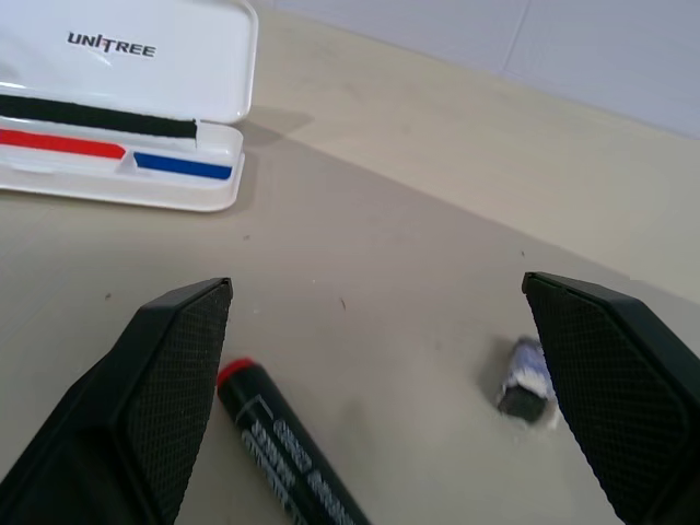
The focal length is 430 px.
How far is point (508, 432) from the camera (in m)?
0.168
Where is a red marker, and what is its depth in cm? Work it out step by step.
Pixel: (287, 453)
Edges: (261, 470), (310, 436)
Span in the image = √((310 - 261)² + (470 - 436)²) = 60 px
True span ≈ 1.8 cm
Distance = focal length · true span / span in the image = 430 · 1.8 / 60 = 12.9 cm
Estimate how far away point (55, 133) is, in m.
0.234
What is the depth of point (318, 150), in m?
0.333
